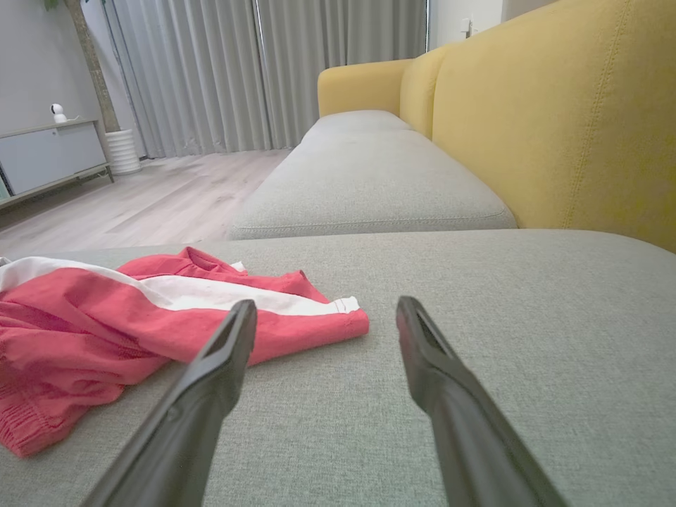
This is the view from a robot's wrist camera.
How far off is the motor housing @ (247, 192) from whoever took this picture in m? No motor housing in this image.
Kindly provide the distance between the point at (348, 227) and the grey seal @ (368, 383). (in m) No grey seal visible.
